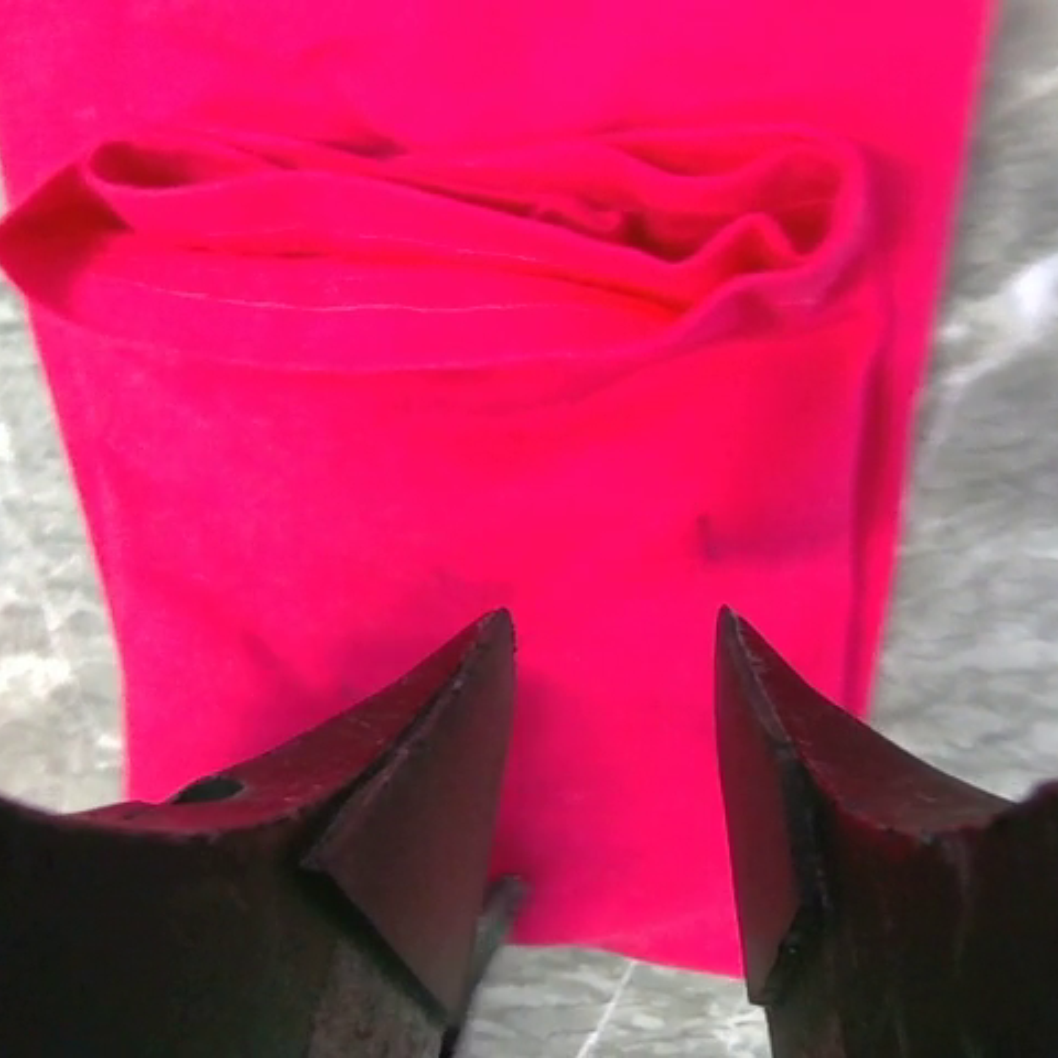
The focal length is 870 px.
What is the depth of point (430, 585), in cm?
22.4
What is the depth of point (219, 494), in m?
0.224
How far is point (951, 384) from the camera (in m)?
0.190
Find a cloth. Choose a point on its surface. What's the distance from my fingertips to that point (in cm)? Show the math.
Where the fingertips would meet: at (610, 632), depth ≈ 14.9 cm
Cloth: at (444, 309), depth ≈ 19.5 cm
Ahead = object depth - fingertip depth = 19.5 - 14.9 = 4.6 cm
Right of the fingertips ≈ -3.9 cm
Down from the fingertips ≈ -6.7 cm
Total distance = √(ahead² + right² + down²) = √(4.6² + (-3.9)² + (-6.7)²) = 9.0 cm
